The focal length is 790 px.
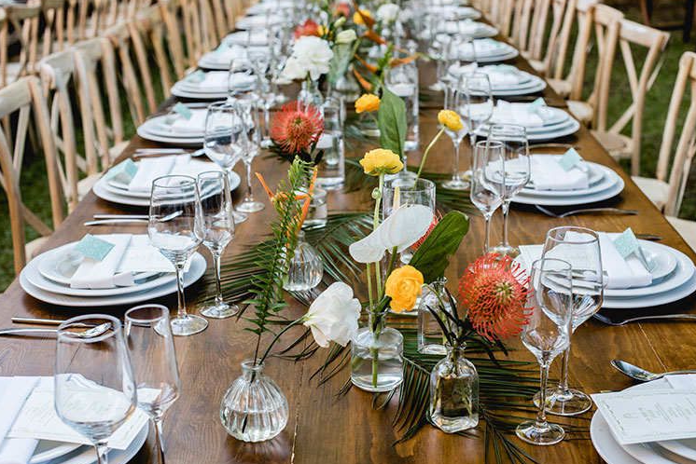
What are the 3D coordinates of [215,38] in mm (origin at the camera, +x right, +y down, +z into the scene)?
(-884, -1287, 5252)

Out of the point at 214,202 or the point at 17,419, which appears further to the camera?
the point at 214,202

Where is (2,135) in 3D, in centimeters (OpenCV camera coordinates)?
(-91, -26, 209)

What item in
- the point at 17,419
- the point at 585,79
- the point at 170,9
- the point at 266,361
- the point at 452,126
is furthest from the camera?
the point at 585,79

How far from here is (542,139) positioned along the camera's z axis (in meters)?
2.21

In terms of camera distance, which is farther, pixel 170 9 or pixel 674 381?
pixel 170 9

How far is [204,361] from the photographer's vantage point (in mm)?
1186

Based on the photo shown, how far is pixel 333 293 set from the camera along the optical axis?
37.2 inches

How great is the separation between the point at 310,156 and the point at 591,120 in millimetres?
2419

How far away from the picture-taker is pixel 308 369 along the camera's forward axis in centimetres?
116

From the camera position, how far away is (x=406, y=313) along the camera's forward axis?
50.8 inches

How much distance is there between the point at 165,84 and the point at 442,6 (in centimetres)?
154

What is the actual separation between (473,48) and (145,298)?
1488 mm

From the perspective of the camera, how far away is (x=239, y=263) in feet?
4.92

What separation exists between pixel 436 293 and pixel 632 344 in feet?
1.37

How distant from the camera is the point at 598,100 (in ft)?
11.4

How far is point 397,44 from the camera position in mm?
3073

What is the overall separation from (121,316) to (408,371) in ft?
1.65

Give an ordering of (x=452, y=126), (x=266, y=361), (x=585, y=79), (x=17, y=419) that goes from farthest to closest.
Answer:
(x=585, y=79) > (x=452, y=126) > (x=266, y=361) > (x=17, y=419)

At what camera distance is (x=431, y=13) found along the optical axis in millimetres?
3268

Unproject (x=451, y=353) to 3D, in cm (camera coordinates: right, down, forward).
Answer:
(13, 15, 97)

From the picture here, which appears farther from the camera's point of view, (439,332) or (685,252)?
(685,252)

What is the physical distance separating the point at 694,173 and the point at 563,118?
2.91m
